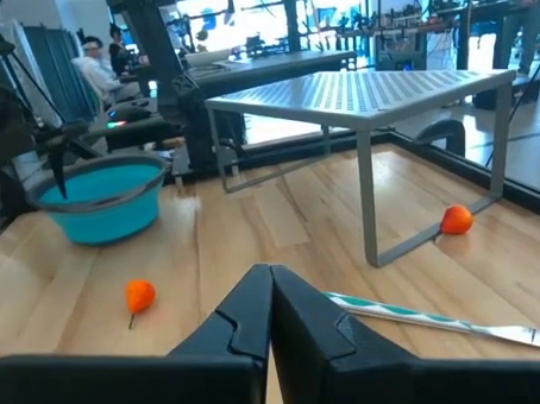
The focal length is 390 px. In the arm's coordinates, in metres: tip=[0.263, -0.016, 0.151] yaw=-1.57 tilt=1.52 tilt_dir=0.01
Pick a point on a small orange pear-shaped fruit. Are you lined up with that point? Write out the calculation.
Small orange pear-shaped fruit: pixel (457, 222)
Where the gripper would land, going straight down: below the image
Error right in the image ≈ 0.205 m
Error up in the image ≈ 0.283 m
Image right, in the arm's axes = (cos(yaw), sin(yaw)) = (cos(-1.57), sin(-1.57)) = (0.001, -1.000)
Image up, in the arm's axes = (-sin(yaw), cos(yaw)) = (1.000, 0.001)
Move = error right × image right + error up × image up = 0.205 × (0.001, -1.000) + 0.283 × (1.000, 0.001) = (0.283, -0.205) m
New position = tip + move = (0.263, -0.016) + (0.283, -0.205) = (0.546, -0.221) m
Length of the move = √(0.283² + (-0.205)²) = 0.349 m
Lined up (within 0.02 m)? 0.349 ≥ 0.02, so no
